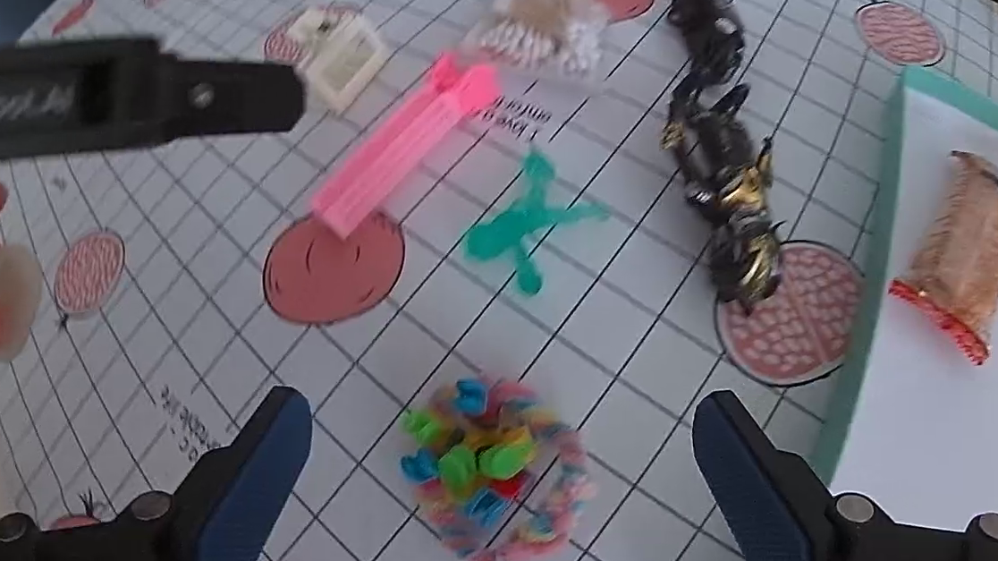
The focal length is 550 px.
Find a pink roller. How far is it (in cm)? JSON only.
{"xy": [454, 92], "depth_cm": 25.4}
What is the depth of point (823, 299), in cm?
19.8
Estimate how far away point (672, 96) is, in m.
0.238
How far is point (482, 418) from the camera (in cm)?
18.0
